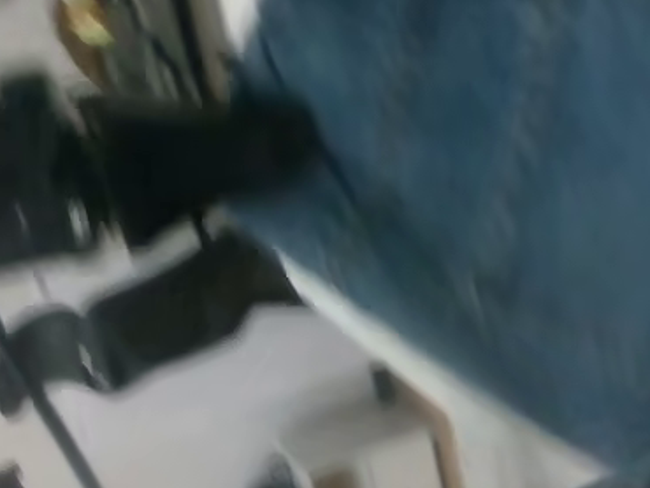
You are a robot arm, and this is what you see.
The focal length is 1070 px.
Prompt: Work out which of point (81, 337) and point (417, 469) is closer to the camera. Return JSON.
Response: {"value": "point (81, 337)"}

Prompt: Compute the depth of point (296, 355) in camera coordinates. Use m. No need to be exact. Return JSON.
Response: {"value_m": 3.7}

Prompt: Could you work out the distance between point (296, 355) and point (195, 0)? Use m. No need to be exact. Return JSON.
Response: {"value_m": 2.2}

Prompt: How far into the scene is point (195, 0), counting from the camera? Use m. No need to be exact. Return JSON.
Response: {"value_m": 1.7}

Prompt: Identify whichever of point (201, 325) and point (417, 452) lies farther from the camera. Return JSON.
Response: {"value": "point (417, 452)"}

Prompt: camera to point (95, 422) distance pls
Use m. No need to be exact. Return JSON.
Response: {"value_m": 3.5}

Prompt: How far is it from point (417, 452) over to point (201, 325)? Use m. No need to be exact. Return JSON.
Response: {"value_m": 1.3}

